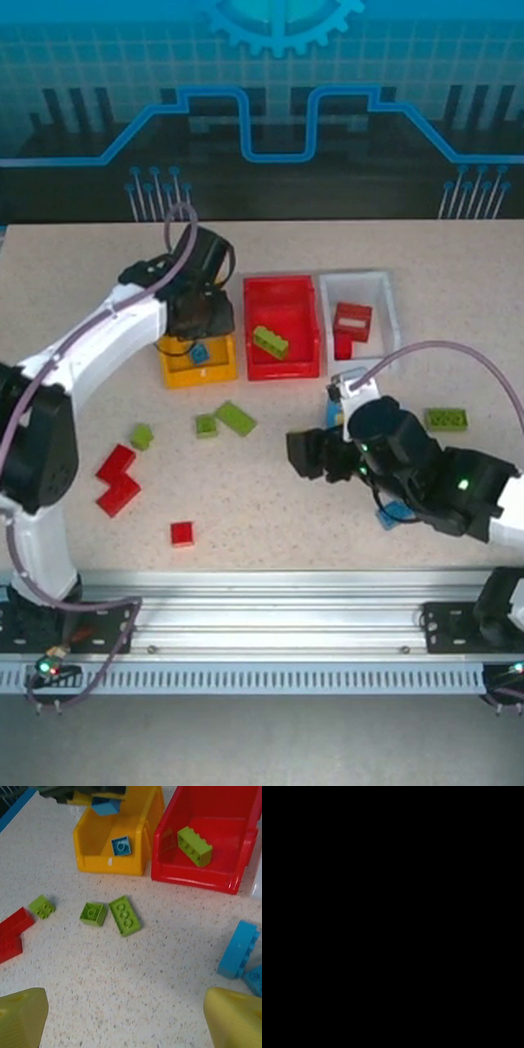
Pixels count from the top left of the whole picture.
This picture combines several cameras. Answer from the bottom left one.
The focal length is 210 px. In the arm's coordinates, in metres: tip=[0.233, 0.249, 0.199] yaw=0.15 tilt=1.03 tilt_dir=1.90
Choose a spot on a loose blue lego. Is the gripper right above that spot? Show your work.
Loose blue lego: at (238, 949)
Going straight down, the gripper lands at: (171, 1029)
Gap right in the picture ≈ 0.086 m
Gap up in the picture ≈ 0.076 m
Picture right, in the arm's axes = (cos(yaw), sin(yaw)) = (cos(0.15), sin(0.15)) = (0.989, 0.149)
Picture up, in the arm's axes = (-sin(yaw), cos(yaw)) = (-0.149, 0.989)
Move = gap right × picture right + gap up × picture up = 0.086 × (0.989, 0.149) + 0.076 × (-0.149, 0.989) = (0.074, 0.088) m
Goal = tip + move = (0.233, 0.249) + (0.074, 0.088) = (0.307, 0.337) m
Distance to move = √(0.074² + 0.088²) = 0.115 m
Lined up (within 0.02 m)? 0.115 ≥ 0.02, so no
